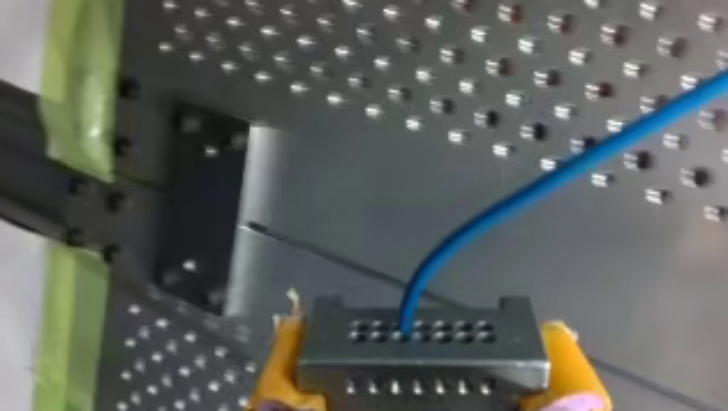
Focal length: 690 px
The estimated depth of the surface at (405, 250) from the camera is 0.30m.
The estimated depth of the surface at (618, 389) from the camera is 0.26m.
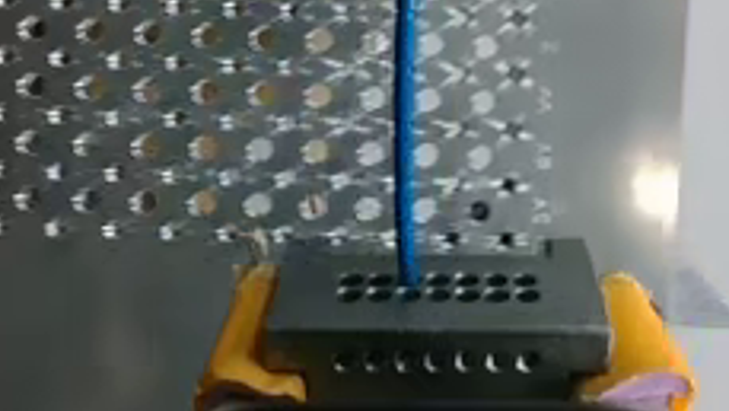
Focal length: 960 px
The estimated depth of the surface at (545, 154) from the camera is 0.34m.
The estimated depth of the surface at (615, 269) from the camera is 0.34m.
